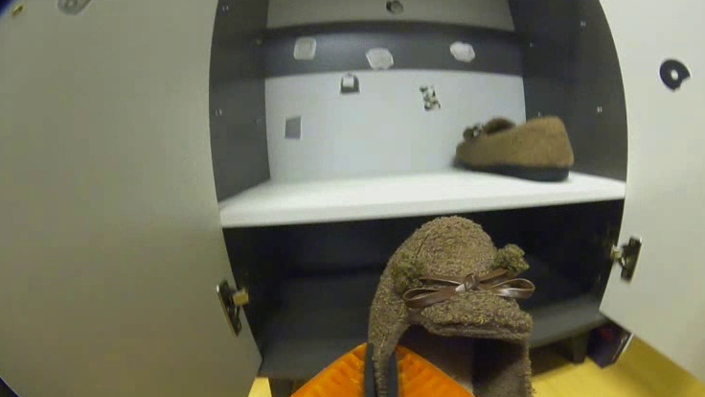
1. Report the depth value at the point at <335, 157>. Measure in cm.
Its depth is about 55.0 centimeters.
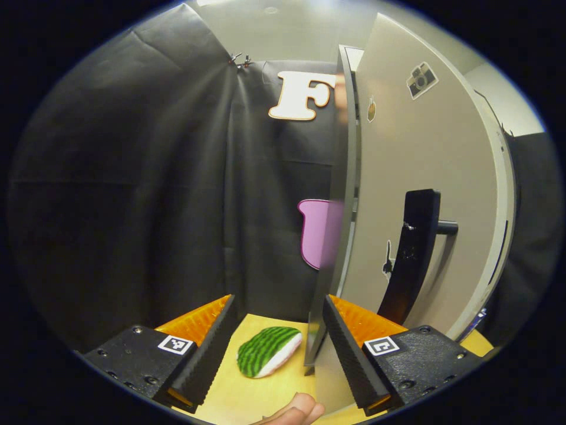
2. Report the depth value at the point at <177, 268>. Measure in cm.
Its depth is about 46.1 centimeters.
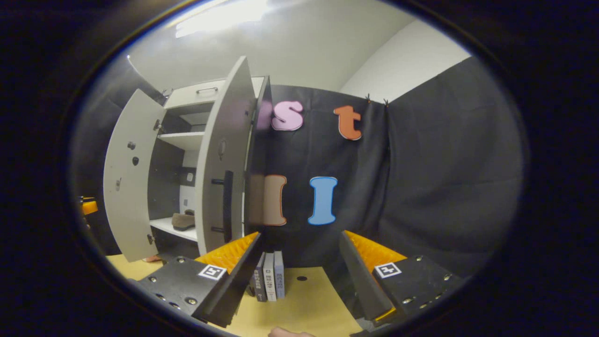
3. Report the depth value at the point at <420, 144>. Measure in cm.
Its depth is about 68.8 centimeters.
